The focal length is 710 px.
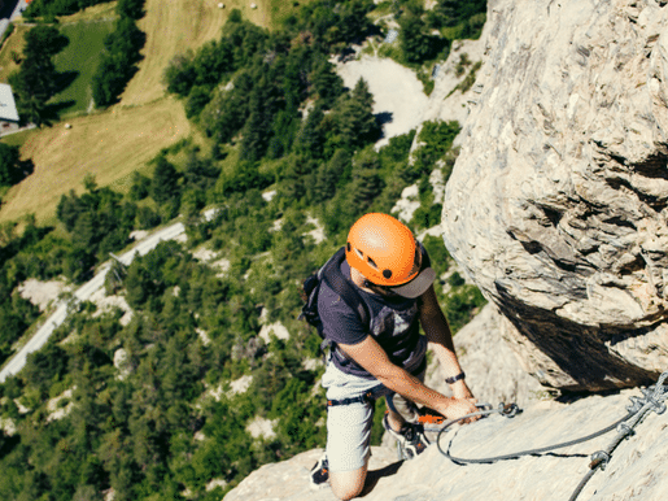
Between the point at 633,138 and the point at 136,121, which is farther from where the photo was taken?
the point at 136,121

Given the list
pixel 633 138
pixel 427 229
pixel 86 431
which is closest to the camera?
pixel 633 138

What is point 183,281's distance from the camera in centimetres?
5000

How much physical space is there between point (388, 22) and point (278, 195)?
60.5 ft

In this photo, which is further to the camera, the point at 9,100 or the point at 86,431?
the point at 9,100

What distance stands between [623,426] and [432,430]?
345 cm

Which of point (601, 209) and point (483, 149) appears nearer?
point (601, 209)

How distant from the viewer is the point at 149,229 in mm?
56724

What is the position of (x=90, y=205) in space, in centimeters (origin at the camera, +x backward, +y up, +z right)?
(-5927, 337, -1863)

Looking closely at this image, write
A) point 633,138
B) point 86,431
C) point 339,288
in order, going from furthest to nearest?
point 86,431, point 339,288, point 633,138

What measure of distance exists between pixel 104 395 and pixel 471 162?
42738 mm

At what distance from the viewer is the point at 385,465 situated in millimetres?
9329

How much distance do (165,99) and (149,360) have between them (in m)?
28.6

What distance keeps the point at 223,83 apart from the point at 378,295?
196 ft

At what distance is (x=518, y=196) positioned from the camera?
287 inches

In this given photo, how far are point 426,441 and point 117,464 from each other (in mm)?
37637

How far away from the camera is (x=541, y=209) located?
709cm

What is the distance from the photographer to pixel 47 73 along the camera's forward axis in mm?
71139

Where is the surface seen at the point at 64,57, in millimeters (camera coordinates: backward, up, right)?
(-76292, 18877, -26059)

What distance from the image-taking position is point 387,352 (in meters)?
7.77

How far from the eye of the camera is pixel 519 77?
25.7 feet

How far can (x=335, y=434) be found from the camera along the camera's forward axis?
8.51 metres

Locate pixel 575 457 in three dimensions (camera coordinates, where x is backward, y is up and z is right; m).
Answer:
(-5.93, -1.84, 2.14)
